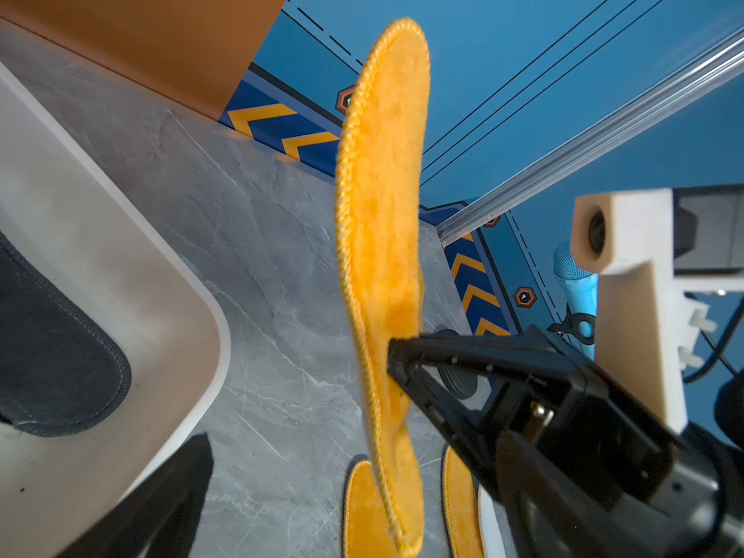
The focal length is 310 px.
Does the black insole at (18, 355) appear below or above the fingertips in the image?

Above

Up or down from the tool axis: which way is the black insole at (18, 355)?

Down

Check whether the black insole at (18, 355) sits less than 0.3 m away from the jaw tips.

Yes

